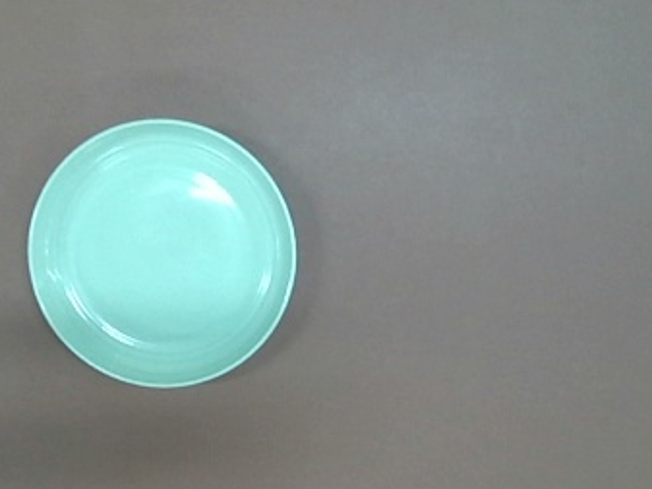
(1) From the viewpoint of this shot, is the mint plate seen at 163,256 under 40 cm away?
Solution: no
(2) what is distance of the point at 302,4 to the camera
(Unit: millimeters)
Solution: ~568 mm
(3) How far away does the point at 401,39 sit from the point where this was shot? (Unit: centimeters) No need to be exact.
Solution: ~57 cm
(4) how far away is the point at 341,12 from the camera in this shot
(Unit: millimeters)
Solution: ~570 mm
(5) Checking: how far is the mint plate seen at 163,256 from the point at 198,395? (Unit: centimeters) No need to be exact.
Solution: ~11 cm
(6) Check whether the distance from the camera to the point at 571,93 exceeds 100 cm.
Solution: no
